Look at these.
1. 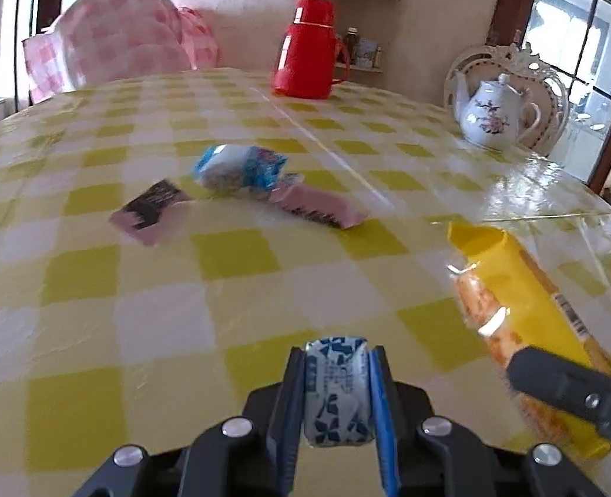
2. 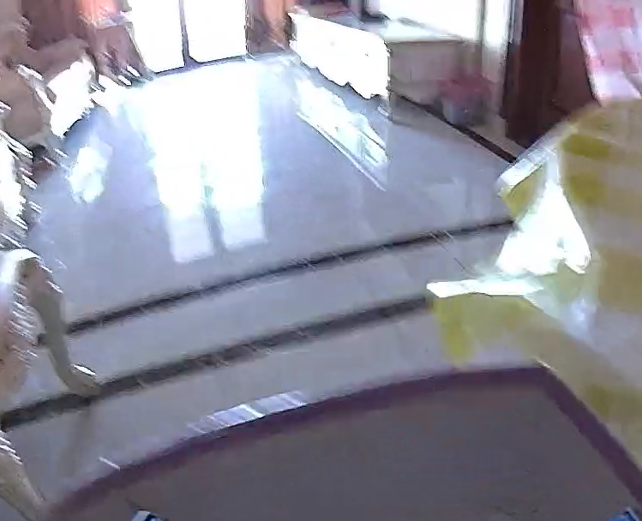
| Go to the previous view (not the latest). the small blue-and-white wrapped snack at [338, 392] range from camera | 9.9 centimeters |
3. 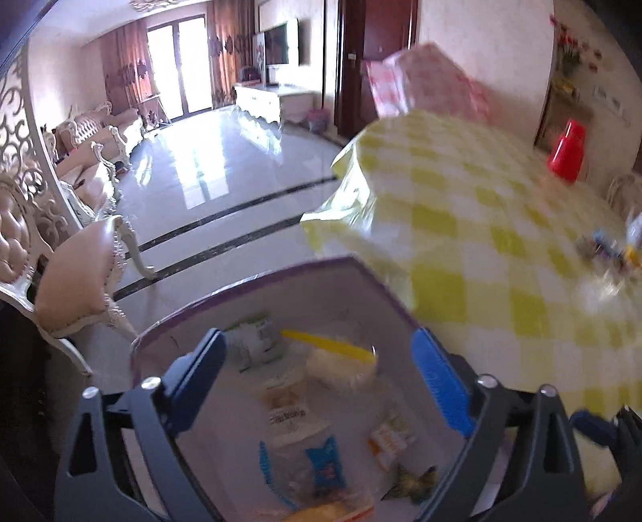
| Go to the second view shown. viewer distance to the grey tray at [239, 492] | 22.6 centimeters |
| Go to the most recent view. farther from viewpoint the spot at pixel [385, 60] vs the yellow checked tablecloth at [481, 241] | The spot at pixel [385, 60] |
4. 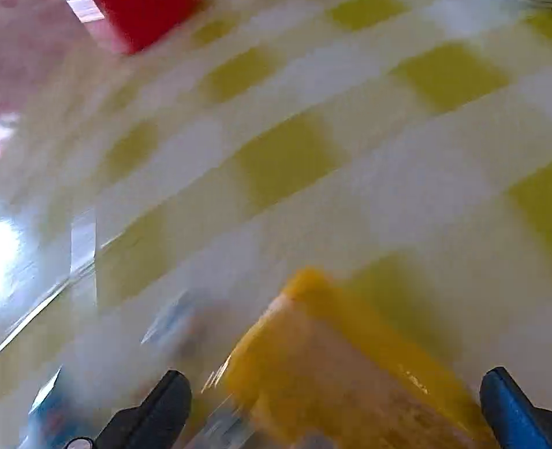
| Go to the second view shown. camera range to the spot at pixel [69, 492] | 19.1 centimeters |
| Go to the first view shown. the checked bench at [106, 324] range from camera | 18.7 centimeters |
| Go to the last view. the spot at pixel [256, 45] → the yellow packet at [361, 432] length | 27.5 centimeters |
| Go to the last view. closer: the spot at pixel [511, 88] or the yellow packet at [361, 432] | The yellow packet at [361, 432] |
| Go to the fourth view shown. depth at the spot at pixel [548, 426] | 5.6 centimeters |
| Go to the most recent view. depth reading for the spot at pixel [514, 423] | 6.6 centimeters |
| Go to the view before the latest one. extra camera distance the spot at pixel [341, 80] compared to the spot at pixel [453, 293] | 189.0 centimeters |
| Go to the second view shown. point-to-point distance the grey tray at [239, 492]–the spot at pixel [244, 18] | 503.1 centimeters |
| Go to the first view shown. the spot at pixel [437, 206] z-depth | 38.9 centimeters |
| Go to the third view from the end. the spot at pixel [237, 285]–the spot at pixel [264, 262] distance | 14.8 centimeters |
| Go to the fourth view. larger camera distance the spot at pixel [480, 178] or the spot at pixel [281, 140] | The spot at pixel [281, 140] |
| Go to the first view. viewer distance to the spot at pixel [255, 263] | 25.5 centimeters |
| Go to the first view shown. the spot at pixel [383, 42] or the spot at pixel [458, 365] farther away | The spot at pixel [383, 42] |
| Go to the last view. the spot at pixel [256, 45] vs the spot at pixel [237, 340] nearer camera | The spot at pixel [237, 340] |
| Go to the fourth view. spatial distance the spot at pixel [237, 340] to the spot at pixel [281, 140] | 11.1 centimeters |
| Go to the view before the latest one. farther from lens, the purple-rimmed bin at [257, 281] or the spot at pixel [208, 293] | The spot at pixel [208, 293] |
